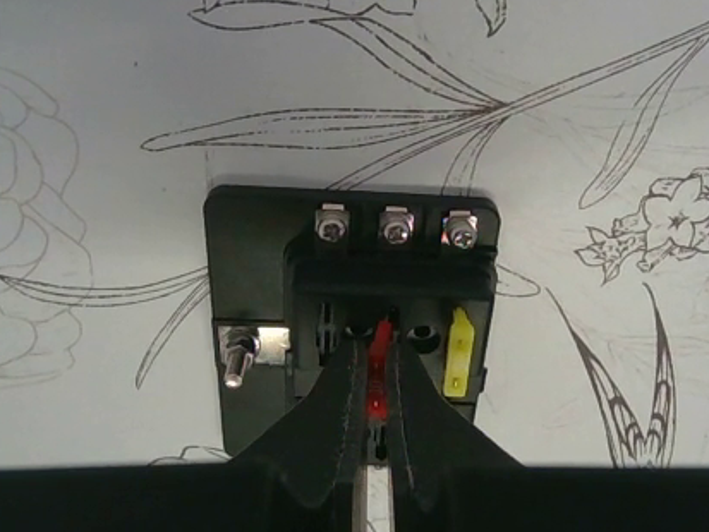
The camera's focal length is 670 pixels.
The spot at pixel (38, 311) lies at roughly 7.1 inches from the camera.
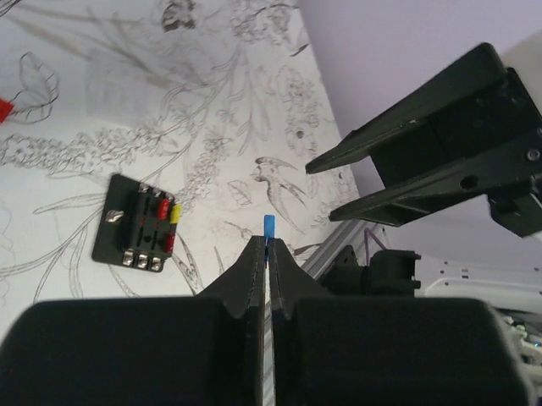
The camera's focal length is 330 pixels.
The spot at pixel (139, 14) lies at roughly 14.7 inches from the camera.
